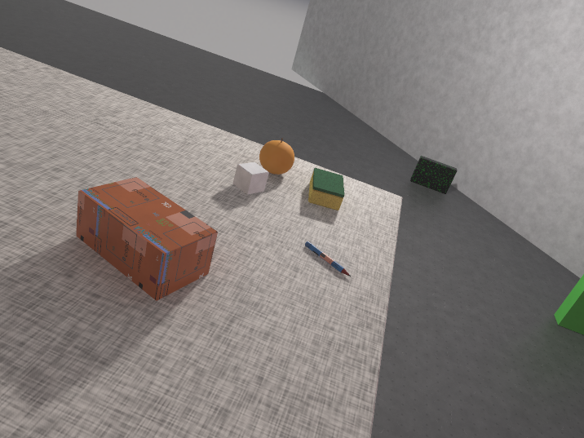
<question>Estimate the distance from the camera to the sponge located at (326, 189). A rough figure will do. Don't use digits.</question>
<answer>Eighty-seven centimetres.</answer>
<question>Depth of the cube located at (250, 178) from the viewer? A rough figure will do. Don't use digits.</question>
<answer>Eighty-three centimetres.</answer>
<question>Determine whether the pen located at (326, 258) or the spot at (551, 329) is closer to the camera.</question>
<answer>The pen located at (326, 258).</answer>
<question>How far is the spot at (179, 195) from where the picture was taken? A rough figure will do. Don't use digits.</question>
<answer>Seventy-eight centimetres.</answer>
